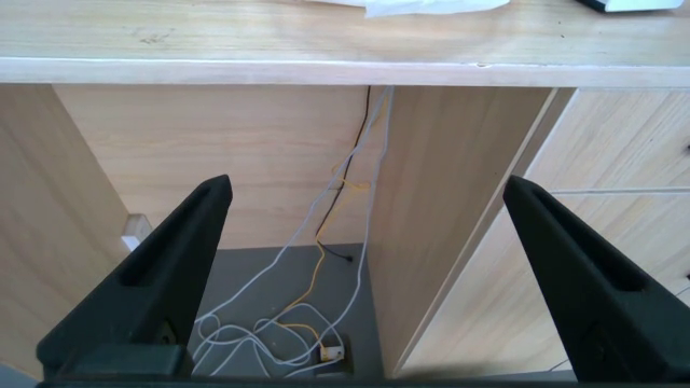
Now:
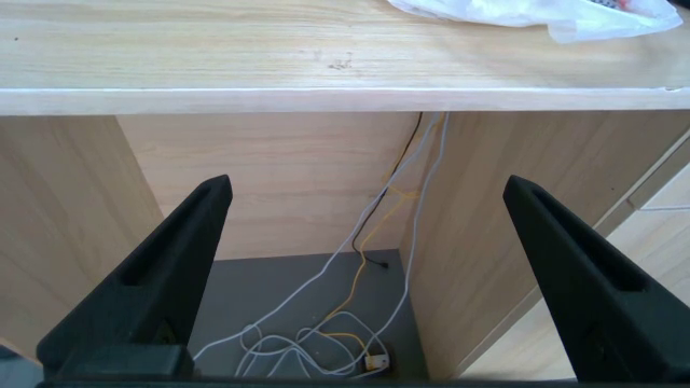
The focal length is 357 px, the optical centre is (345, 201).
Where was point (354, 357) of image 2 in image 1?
[308, 348]
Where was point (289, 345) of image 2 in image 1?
[246, 335]
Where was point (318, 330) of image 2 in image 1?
[276, 321]
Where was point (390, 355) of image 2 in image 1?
[346, 346]
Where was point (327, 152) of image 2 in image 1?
[279, 143]
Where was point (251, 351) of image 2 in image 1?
[208, 340]
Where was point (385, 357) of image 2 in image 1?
[340, 348]
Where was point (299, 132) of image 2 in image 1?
[248, 122]
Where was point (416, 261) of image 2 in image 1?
[375, 254]
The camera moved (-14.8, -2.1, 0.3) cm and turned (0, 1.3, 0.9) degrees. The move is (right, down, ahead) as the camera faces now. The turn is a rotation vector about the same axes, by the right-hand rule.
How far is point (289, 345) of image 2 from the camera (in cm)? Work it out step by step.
Match in image 1: (246, 335)
Lens distortion: small
Without the rotation = (246, 335) rotated by (0, -1.3, -0.9) degrees = (239, 337)
Disparity in x = 239 - 289 = -50 px
Pixels from centre = 239 - 345 = -106 px
Depth = (focal length × move right - pixels from centre × move ahead) / disparity = (357 × (-14.8) - (-106) × 0.3) / (-50) = (-5283.6 - (-31.8)) / (-50) = -5251.8 / (-50) = 105.0 cm
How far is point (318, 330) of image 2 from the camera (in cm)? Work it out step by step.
Match in image 1: (276, 321)
Lens distortion: small
Without the rotation = (276, 321) rotated by (0, -1.3, -0.9) degrees = (269, 323)
Disparity in x = 269 - 318 = -49 px
Pixels from centre = 269 - 345 = -76 px
Depth = (focal length × move right - pixels from centre × move ahead) / disparity = (357 × (-14.8) - (-76) × 0.3) / (-49) = (-5283.6 - (-22.8)) / (-49) = -5260.8 / (-49) = 107.4 cm
